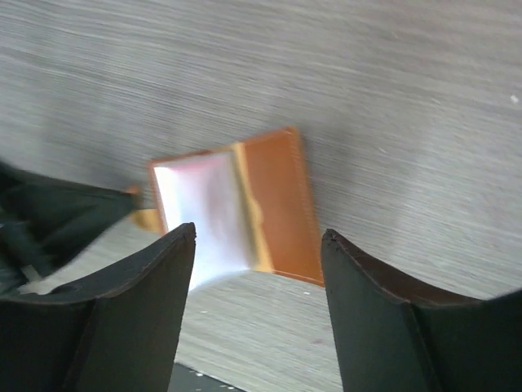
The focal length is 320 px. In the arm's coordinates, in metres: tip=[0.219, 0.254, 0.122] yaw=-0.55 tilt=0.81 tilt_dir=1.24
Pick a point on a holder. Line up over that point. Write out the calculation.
Holder: pixel (277, 204)
Where the gripper would land: (288, 207)
Gap right in the picture ~ -0.008 m
Gap up in the picture ~ 0.002 m
Picture right, in the arm's axes = (cos(yaw), sin(yaw)) = (cos(-0.55), sin(-0.55)) = (0.853, -0.523)
Picture up, in the arm's axes = (-sin(yaw), cos(yaw)) = (0.523, 0.853)
Move = gap right * picture right + gap up * picture up = -0.008 * (0.853, -0.523) + 0.002 * (0.523, 0.853) = (-0.006, 0.006) m
New position = tip + move = (0.219, 0.254) + (-0.006, 0.006) = (0.213, 0.260) m
Distance to move = sqrt((-0.006)**2 + 0.006**2) = 0.008 m
Lined up to begin with (within 0.02 m)? 0.008 < 0.02, so yes
